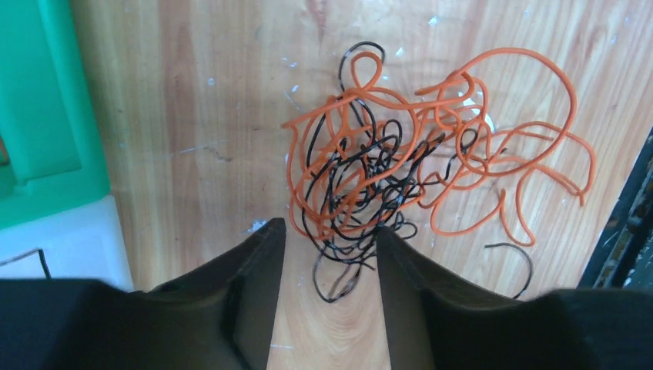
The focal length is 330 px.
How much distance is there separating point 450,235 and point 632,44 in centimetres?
14.0

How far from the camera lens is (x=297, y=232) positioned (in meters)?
0.195

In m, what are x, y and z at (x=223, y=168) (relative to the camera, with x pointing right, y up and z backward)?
(-0.058, 0.011, -0.176)

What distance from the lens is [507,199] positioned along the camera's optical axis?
0.666 ft

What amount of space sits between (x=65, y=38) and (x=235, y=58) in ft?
0.209

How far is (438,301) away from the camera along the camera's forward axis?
2.59 inches

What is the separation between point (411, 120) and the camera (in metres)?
0.177

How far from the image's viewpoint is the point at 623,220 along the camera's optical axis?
0.233 m

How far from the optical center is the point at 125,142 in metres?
0.165

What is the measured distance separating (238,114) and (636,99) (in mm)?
221

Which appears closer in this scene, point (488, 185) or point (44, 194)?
point (44, 194)

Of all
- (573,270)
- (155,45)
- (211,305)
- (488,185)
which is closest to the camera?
(211,305)

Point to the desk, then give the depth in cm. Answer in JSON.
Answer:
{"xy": [200, 116], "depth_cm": 16.5}

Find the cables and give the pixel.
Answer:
(401, 162)

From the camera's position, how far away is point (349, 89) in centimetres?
16.8

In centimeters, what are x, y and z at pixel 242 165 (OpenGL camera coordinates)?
(-4.7, 1.2, -17.6)

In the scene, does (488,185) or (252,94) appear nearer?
(252,94)

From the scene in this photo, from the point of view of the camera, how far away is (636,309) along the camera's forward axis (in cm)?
3.3

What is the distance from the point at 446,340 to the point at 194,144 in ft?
0.498
